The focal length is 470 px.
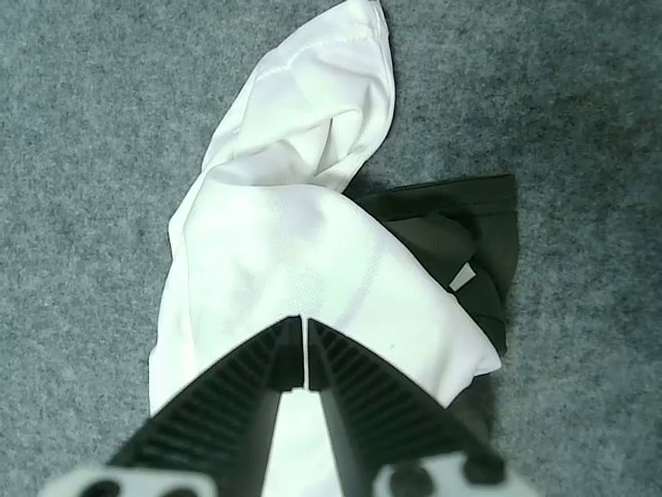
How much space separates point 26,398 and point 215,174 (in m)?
0.215

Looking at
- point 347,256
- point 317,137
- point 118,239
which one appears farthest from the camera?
point 118,239

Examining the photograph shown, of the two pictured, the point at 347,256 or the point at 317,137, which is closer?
the point at 347,256

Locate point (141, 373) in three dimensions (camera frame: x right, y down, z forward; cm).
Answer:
(-11.6, 7.6, 28.9)

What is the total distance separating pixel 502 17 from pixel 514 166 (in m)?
0.071

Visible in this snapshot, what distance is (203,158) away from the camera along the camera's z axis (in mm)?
265

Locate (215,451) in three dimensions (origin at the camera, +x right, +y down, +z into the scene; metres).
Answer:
(-0.020, 0.036, 0.084)

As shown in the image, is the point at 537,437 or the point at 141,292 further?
the point at 141,292

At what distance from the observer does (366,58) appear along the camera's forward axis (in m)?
0.227

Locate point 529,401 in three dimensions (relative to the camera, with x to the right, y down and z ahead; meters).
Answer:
(0.103, 0.078, 0.242)

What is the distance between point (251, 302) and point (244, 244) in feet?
0.088

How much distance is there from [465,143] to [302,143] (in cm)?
8.2

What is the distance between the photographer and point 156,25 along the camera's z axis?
0.263 metres

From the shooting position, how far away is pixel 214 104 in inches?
10.24

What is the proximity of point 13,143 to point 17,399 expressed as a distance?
165 millimetres

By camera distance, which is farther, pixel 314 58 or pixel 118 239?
pixel 118 239

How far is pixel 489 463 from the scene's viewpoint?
7.8 centimetres

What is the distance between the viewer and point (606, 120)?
0.221 m

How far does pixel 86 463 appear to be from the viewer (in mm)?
301

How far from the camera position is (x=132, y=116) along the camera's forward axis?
0.271 meters

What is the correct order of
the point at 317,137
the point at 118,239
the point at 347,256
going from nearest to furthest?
the point at 347,256 < the point at 317,137 < the point at 118,239

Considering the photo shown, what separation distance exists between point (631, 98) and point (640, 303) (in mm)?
97

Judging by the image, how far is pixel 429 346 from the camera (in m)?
0.188
